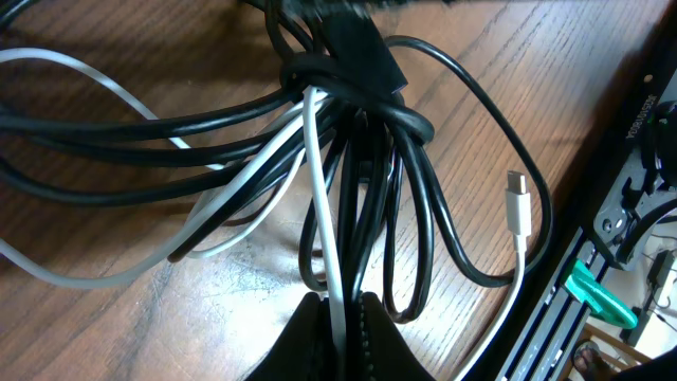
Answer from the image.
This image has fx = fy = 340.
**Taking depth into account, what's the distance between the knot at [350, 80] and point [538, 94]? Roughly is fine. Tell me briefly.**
Somewhere around 21cm.

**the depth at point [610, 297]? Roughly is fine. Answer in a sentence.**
That's 24cm.

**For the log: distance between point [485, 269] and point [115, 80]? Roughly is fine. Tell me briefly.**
About 24cm.

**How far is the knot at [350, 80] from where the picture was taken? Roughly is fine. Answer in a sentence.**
That's 10cm.

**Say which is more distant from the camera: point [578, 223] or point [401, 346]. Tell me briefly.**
Probably point [578, 223].

